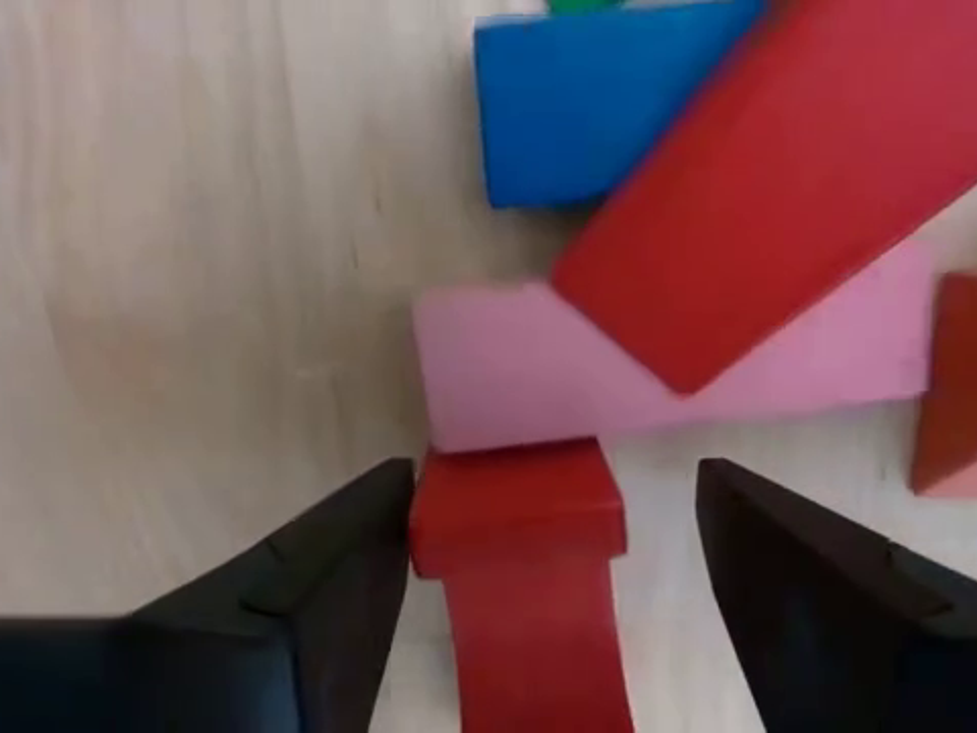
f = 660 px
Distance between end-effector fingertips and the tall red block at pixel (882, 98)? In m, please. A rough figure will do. 0.07 m.
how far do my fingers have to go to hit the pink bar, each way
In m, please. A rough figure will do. 0.01 m to the left, 0.02 m up and 0.01 m back.
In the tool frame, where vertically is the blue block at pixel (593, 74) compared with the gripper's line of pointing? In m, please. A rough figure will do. 0.06 m up.
